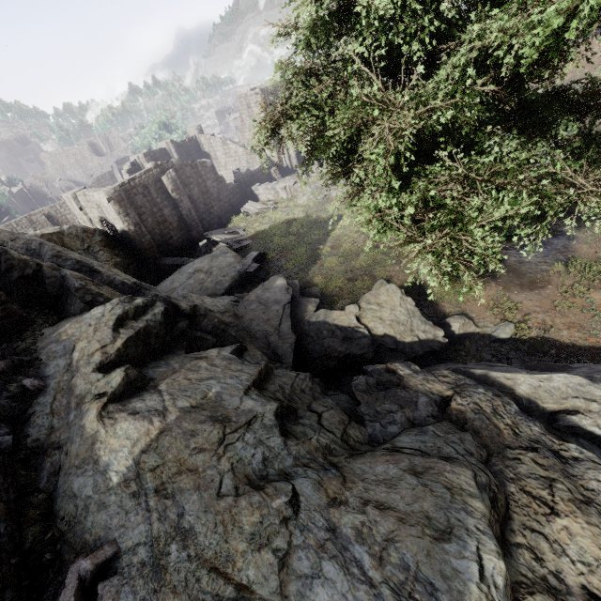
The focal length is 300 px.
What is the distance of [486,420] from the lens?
551 centimetres

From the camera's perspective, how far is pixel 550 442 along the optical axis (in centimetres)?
519

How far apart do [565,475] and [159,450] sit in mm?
6150

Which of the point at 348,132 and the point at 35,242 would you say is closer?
the point at 348,132

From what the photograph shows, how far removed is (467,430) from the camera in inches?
209

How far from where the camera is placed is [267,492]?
3787 millimetres

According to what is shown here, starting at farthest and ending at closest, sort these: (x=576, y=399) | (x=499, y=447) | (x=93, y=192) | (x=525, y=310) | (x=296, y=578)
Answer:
(x=93, y=192), (x=525, y=310), (x=576, y=399), (x=499, y=447), (x=296, y=578)

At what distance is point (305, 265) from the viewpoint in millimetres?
19359

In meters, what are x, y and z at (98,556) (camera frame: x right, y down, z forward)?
(-2.40, 3.03, 3.56)

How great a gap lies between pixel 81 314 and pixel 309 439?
8.20 m

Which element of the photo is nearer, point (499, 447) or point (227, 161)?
point (499, 447)

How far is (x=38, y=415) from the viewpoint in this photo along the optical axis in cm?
584

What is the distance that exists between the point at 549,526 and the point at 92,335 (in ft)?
30.9

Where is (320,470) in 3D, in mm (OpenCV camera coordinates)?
(285, 2395, 4246)

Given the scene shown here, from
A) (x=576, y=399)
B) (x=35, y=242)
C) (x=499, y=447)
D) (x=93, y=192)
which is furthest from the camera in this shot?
(x=93, y=192)

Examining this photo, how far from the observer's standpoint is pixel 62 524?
4.19 m

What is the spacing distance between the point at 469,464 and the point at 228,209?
31.5 metres

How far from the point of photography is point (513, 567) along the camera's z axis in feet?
11.3

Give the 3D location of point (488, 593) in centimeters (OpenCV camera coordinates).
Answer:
(176, 275, 282)

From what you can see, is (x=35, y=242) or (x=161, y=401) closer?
(x=161, y=401)

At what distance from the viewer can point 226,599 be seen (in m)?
3.02

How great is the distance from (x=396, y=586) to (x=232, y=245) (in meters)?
23.5

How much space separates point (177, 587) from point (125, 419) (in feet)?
9.26
